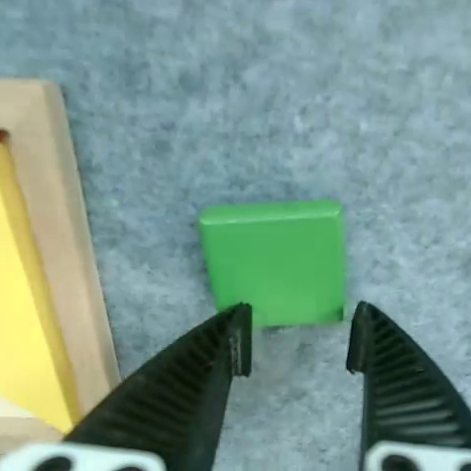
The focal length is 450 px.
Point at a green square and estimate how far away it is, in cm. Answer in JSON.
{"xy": [272, 260], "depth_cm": 11.4}
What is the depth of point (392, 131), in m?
0.107
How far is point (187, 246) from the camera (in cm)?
12.2
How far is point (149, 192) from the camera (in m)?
0.116
